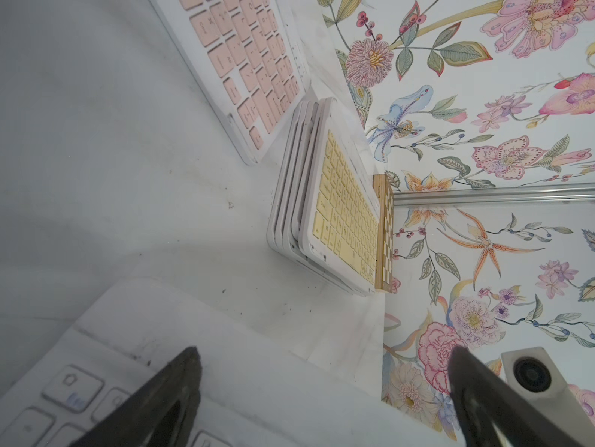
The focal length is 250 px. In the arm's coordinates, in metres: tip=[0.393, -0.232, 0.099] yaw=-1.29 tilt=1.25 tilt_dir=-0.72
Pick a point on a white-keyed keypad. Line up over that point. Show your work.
White-keyed keypad: at (73, 388)
Spot straight below the gripper: (168, 332)
Error right in the picture ≈ -0.044 m
Error up in the picture ≈ -0.001 m
Picture right, in the arm's axes = (cos(yaw), sin(yaw)) = (cos(-1.29), sin(-1.29)) = (0.277, -0.961)
Picture up, in the arm's axes = (-sin(yaw), cos(yaw)) = (0.961, 0.277)
Move = error right · picture right + error up · picture up = -0.044 · (0.277, -0.961) + (-0.001) · (0.961, 0.277) = (-0.013, 0.042) m
New position = tip + move = (0.393, -0.232) + (-0.013, 0.042) = (0.380, -0.190) m
Distance to move = √((-0.013)² + 0.042²) = 0.044 m
Already lined up (within 0.02 m)? 0.044 ≥ 0.02, so no
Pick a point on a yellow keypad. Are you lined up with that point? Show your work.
Yellow keypad: at (346, 224)
Spot straight below the gripper: (168, 332)
Error right in the picture ≈ 0.171 m
Error up in the picture ≈ 0.059 m
Picture right, in the arm's axes = (cos(yaw), sin(yaw)) = (cos(-1.29), sin(-1.29)) = (0.277, -0.961)
Picture up, in the arm's axes = (-sin(yaw), cos(yaw)) = (0.961, 0.277)
Move = error right · picture right + error up · picture up = 0.171 · (0.277, -0.961) + 0.059 · (0.961, 0.277) = (0.104, -0.148) m
New position = tip + move = (0.393, -0.232) + (0.104, -0.148) = (0.497, -0.380) m
Distance to move = √(0.104² + (-0.148)²) = 0.181 m
Lined up (within 0.02 m)? 0.181 ≥ 0.02, so no
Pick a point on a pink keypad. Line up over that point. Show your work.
Pink keypad: at (238, 19)
Spot straight below the gripper: (168, 332)
Error right in the picture ≈ 0.038 m
Error up in the picture ≈ 0.186 m
Picture right, in the arm's axes = (cos(yaw), sin(yaw)) = (cos(-1.29), sin(-1.29)) = (0.277, -0.961)
Picture up, in the arm's axes = (-sin(yaw), cos(yaw)) = (0.961, 0.277)
Move = error right · picture right + error up · picture up = 0.038 · (0.277, -0.961) + 0.186 · (0.961, 0.277) = (0.189, 0.015) m
New position = tip + move = (0.393, -0.232) + (0.189, 0.015) = (0.582, -0.217) m
Distance to move = √(0.189² + 0.015²) = 0.190 m
Already lined up (within 0.02 m)? 0.190 ≥ 0.02, so no
